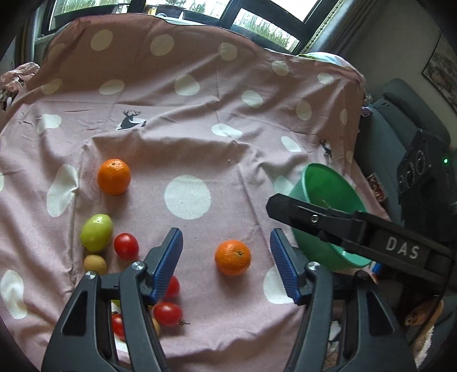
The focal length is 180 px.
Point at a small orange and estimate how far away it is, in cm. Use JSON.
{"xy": [232, 256], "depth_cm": 18.0}
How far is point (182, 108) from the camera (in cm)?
32.6
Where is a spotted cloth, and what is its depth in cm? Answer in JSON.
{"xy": [216, 122], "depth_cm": 37.7}
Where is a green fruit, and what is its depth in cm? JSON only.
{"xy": [97, 230], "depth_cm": 14.0}
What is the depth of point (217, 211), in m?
0.249
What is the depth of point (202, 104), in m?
0.365
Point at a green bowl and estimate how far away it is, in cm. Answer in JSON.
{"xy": [321, 186], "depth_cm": 34.1}
